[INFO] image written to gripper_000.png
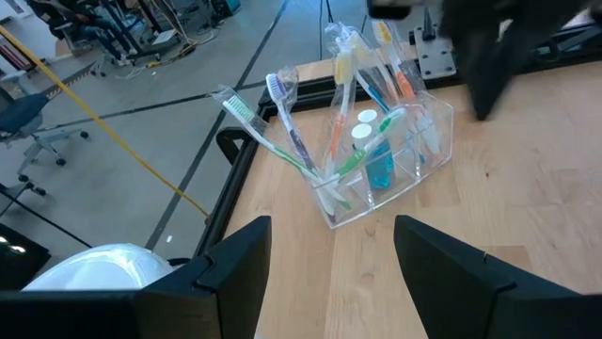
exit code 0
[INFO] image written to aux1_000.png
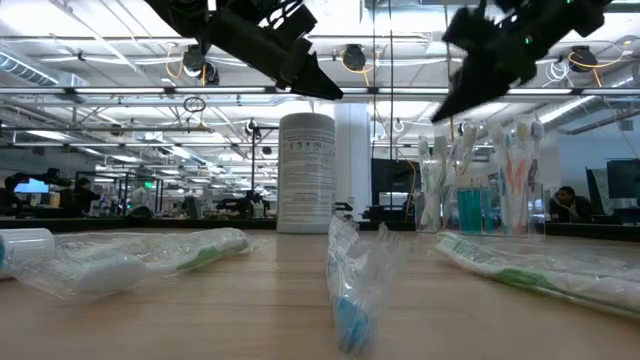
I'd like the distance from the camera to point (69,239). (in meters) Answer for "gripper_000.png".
1.95

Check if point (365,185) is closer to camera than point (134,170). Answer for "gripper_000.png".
yes

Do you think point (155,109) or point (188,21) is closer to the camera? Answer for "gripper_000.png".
point (155,109)

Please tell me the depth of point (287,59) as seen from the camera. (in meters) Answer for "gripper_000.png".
2.69

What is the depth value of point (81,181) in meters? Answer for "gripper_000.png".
2.43

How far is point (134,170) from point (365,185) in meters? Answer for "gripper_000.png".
2.35

